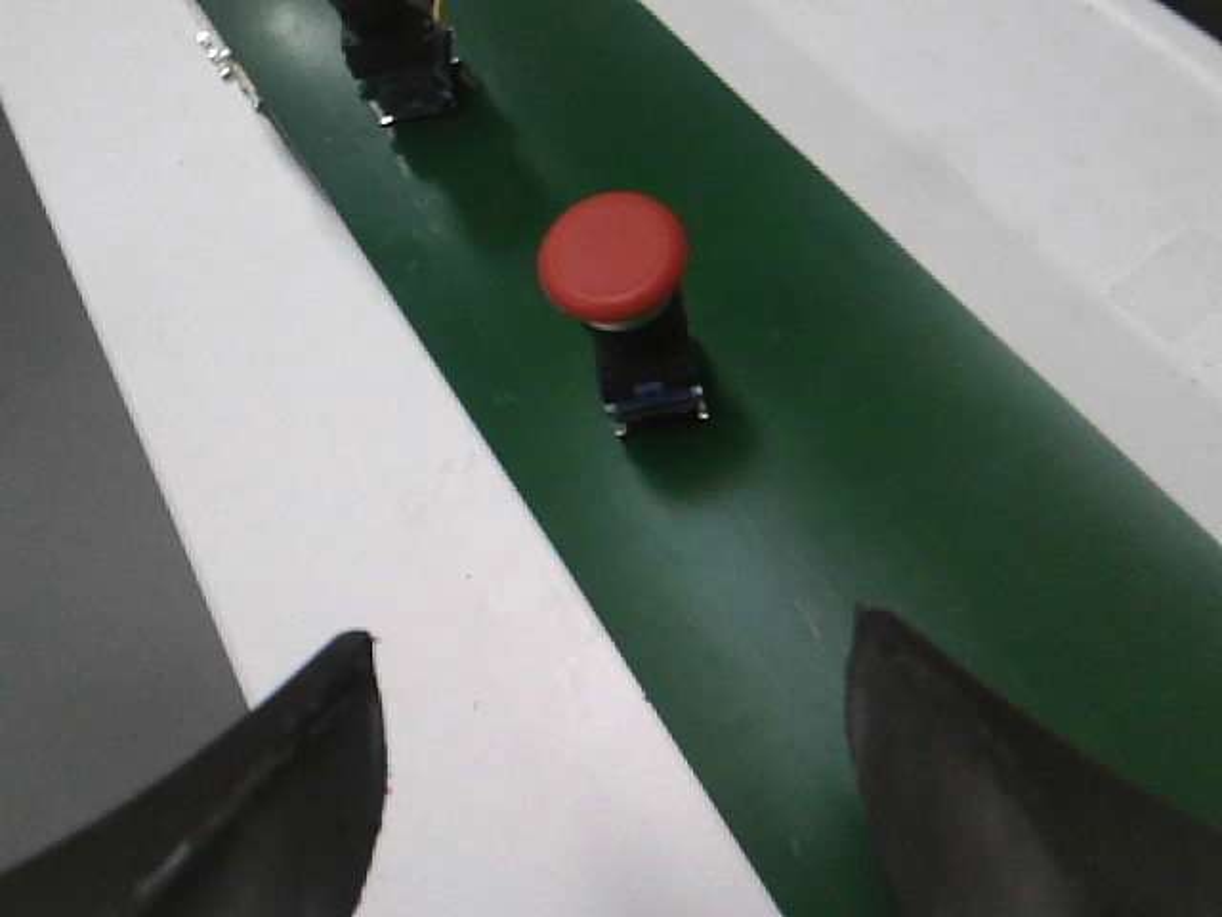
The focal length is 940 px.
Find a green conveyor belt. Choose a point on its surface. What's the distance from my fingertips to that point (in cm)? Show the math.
Where the fingertips would meet: at (629, 694), depth ≈ 11.7 cm
Green conveyor belt: at (884, 459), depth ≈ 27.4 cm
Forward = object depth - fingertip depth = 27.4 - 11.7 = 15.7 cm
Right of the fingertips ≈ 7.8 cm
Down from the fingertips ≈ -2.5 cm
Total distance = √(forward² + right² + down²) = √(15.7² + 7.8² + (-2.5)²) = 17.7 cm
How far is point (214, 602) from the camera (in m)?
0.37
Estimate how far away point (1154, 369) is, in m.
0.34
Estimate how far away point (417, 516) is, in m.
0.37
